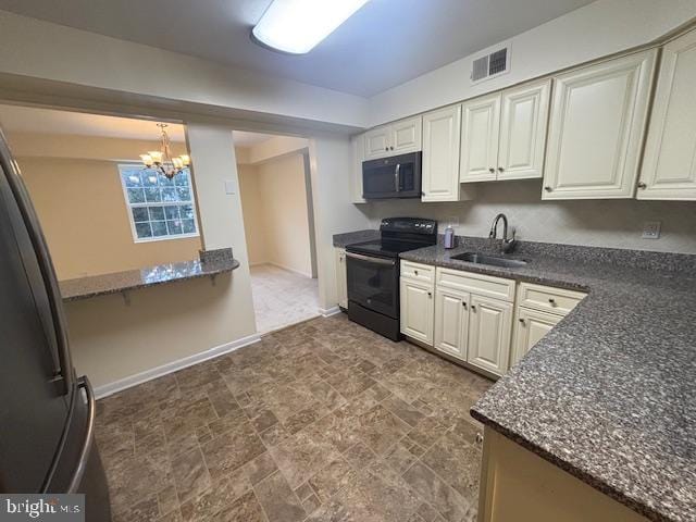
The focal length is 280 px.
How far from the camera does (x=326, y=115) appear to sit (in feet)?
9.05

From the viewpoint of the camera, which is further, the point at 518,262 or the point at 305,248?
the point at 305,248

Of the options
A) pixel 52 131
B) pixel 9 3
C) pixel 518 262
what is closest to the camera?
pixel 9 3

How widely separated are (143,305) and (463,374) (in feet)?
8.94

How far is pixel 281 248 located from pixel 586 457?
20.1 feet

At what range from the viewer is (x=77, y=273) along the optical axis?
468cm

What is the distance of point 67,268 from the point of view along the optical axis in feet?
15.1

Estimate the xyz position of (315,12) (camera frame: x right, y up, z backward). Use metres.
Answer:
(-0.17, 1.33, -1.51)

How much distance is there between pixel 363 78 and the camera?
254cm

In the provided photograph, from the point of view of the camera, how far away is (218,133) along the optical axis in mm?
2543

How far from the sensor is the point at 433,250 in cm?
271

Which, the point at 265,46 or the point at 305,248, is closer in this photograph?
the point at 265,46

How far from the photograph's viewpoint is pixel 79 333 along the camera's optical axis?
2115 millimetres

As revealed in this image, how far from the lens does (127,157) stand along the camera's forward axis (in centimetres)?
472

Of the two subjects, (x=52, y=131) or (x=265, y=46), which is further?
(x=52, y=131)

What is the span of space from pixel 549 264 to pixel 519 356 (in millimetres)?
692

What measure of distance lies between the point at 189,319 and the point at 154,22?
7.18ft

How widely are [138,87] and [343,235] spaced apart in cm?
229

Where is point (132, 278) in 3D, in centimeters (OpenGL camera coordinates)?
(-174, -14, -227)

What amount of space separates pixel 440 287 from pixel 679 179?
146cm

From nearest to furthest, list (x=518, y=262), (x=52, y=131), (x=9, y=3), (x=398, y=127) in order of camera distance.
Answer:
(x=9, y=3), (x=518, y=262), (x=398, y=127), (x=52, y=131)

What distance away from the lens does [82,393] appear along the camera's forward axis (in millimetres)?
1058

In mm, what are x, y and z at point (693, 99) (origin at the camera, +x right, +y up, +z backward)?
(1713, 801, -1397)
